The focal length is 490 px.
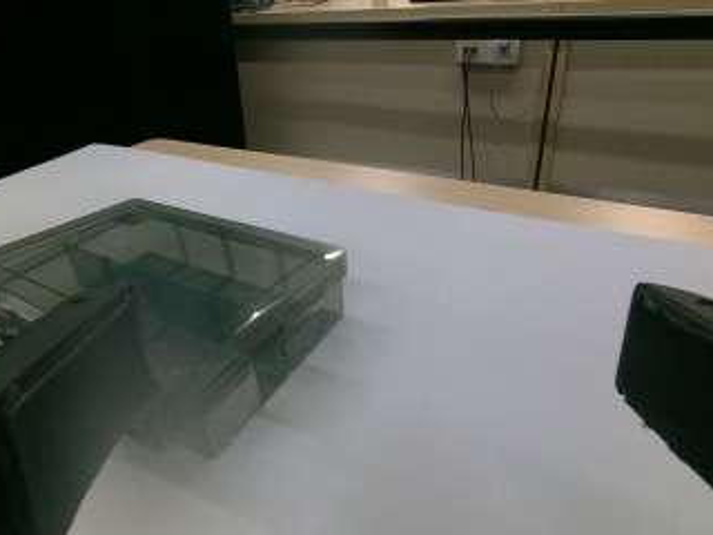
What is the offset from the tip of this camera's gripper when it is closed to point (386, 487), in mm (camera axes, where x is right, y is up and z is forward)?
(9, -88, 97)

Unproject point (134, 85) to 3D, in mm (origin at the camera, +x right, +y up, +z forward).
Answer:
(-514, 421, 1095)

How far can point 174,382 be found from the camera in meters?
0.21

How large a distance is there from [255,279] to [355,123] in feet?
4.50

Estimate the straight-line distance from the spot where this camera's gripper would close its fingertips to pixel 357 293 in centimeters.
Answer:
22.0

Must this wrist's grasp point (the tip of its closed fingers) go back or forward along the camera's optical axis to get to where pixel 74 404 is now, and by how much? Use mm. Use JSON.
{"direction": "back", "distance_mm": 45}

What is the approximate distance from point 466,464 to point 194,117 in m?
1.26

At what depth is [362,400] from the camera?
0.25 metres

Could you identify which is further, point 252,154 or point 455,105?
point 455,105

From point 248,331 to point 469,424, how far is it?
116 mm

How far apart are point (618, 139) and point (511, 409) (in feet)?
4.58

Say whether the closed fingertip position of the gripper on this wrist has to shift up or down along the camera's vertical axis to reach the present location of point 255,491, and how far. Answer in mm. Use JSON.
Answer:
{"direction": "down", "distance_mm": 92}

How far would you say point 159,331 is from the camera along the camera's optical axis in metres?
0.30

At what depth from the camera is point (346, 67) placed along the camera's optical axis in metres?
1.54

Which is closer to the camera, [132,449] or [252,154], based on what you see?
[132,449]

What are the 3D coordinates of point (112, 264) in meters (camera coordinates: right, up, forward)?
(-0.158, 0.002, 0.306)

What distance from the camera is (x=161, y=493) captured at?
21.0cm

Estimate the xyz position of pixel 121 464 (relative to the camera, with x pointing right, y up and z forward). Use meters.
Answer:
(-0.111, -0.093, 0.223)

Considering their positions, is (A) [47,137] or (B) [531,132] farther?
(B) [531,132]

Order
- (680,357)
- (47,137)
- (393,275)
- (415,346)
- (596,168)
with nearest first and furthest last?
(680,357) → (415,346) → (393,275) → (47,137) → (596,168)

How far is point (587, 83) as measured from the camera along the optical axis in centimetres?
134.5

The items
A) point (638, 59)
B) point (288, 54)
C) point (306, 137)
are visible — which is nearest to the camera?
point (638, 59)

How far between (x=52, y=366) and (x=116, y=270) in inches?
10.61

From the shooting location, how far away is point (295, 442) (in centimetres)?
23.1

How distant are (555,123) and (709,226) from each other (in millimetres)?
1105

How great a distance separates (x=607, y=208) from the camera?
1.519 feet

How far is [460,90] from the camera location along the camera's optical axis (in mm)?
1453
